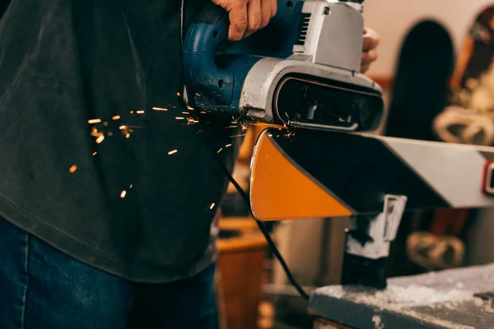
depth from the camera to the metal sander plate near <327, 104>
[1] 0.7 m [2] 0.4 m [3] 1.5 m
3
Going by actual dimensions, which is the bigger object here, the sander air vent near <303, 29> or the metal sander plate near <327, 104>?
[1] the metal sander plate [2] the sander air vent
1
